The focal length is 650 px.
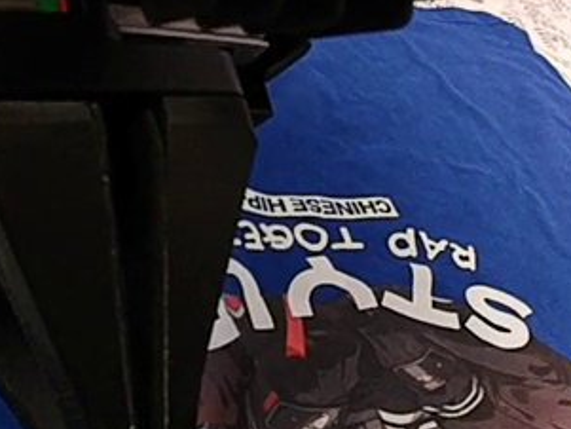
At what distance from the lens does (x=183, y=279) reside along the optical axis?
0.10m

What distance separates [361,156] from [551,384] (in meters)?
0.13

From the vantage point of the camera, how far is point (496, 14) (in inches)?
20.05

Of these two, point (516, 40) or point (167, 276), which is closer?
point (167, 276)

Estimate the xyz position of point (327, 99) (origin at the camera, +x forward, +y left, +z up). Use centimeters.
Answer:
(32.5, -2.2, 5.8)

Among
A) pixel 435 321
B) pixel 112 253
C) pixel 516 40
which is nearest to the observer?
pixel 112 253

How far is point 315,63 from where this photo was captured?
1.171 ft

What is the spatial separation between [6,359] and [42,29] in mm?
63

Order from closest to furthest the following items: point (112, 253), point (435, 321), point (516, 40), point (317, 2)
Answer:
point (317, 2) < point (112, 253) < point (435, 321) < point (516, 40)

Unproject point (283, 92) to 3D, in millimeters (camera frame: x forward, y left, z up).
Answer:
(324, 0, 62)

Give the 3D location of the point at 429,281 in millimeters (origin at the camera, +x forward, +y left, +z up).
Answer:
(237, -54, -24)

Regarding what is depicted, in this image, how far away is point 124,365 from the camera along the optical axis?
0.09 metres

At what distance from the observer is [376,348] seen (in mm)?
208

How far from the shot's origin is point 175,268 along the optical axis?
10.0cm

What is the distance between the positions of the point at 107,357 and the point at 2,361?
0.03m

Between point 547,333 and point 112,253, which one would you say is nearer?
point 112,253

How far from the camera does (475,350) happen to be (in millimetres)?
215

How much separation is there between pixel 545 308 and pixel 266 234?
0.11m

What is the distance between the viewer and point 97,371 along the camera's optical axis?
91 millimetres

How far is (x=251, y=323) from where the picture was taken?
206 mm

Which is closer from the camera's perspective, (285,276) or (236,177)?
(236,177)

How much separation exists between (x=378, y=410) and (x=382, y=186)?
11.4 cm
